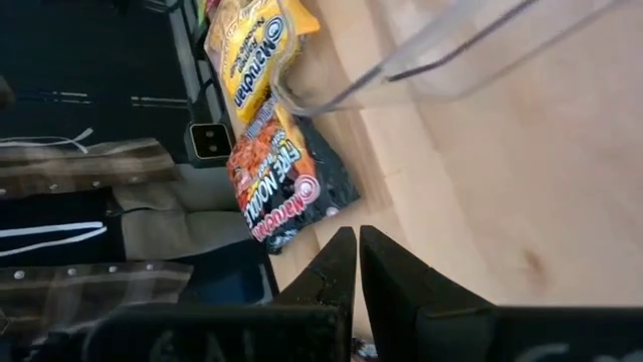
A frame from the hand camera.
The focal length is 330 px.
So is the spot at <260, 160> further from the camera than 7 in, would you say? yes
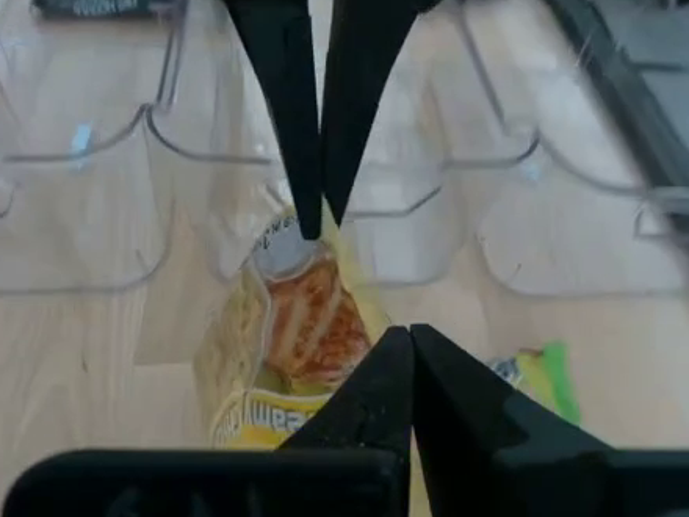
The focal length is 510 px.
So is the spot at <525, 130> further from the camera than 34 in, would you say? no
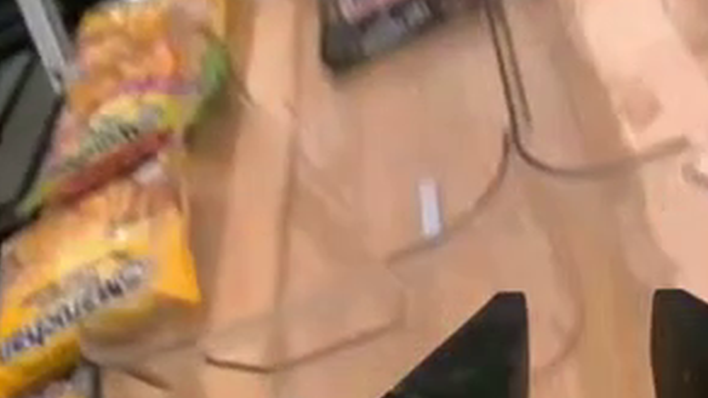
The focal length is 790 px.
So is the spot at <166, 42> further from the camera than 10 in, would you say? yes
